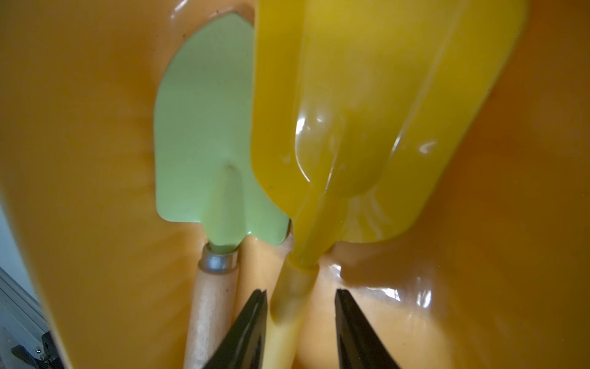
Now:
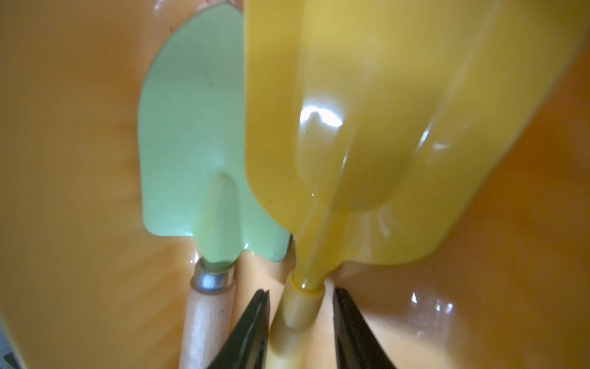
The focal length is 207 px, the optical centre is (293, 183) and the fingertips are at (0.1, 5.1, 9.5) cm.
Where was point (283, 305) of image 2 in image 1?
[282, 279]
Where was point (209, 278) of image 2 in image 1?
[215, 259]
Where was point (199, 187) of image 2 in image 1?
[207, 177]
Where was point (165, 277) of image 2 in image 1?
[175, 260]
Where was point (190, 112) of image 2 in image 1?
[200, 110]
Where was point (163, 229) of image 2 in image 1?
[174, 216]
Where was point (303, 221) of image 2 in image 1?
[300, 205]
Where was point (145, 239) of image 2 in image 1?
[158, 226]
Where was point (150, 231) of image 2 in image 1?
[162, 217]
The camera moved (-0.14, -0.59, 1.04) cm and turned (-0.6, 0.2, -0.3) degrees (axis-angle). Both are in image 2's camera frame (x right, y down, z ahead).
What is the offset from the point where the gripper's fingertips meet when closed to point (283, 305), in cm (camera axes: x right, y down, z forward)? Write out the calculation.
In image 1: (282, 279)
Lens distortion: small
Corrected for the turn = (282, 279) rotated by (0.6, -0.2, 0.3) degrees = (281, 276)
Parallax in y = 276 - 305 = -29 px
Pixels from centre = 276 - 183 = 93 px
Depth = (focal length * move down - pixels from centre * move ahead) / parallax = (207 * (-0.59) - 93 * 1.04) / (-29) = (-122.13 - 96.72) / (-29) = -218.85 / (-29) = 7.5 cm
Right of the camera ≈ -0.4 cm
Down from the camera ≈ 4.1 cm
Offset = (right, down, depth) - fingertips = (-0.4, 4.1, 7.5) - (0.1, 5.1, 9.5) = (-0.5, -1.0, -2.0) cm
Between the fingers? maybe
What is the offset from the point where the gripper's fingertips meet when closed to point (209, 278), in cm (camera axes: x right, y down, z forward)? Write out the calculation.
In image 1: (215, 259)
Lens distortion: small, but non-square pixels can throw off triangulation
Depth ≈ 9.8 cm
Right of the camera ≈ -4.0 cm
Down from the camera ≈ 4.2 cm
Offset = (right, down, depth) - fingertips = (-4.0, 4.2, 9.8) - (0.1, 5.1, 9.5) = (-4.1, -0.9, 0.3) cm
Between the fingers? maybe
